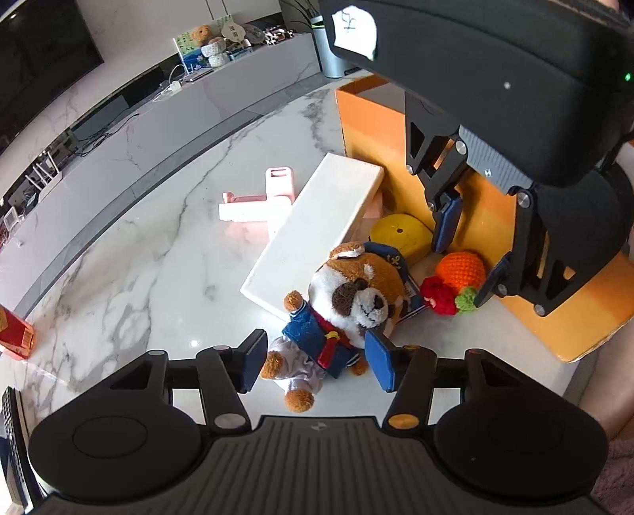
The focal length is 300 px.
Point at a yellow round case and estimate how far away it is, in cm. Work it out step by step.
Location: (402, 234)
Opposite edges: (379, 219), (430, 253)
Size in the image = sqrt((430 - 379)^2 + (253 - 219)^2) = 61 px
True size ≈ 5.2 cm
Depth = focal length * true size / size in the image = 300 * 5.2 / 61 = 25.6 cm
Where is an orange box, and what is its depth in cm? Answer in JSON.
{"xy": [377, 123], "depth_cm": 22.1}
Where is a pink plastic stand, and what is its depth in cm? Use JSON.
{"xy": [262, 202], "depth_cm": 27.3}
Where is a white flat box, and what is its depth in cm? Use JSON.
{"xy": [313, 234], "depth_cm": 22.8}
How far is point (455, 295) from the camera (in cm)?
19.2
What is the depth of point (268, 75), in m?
1.442
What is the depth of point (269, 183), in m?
0.272
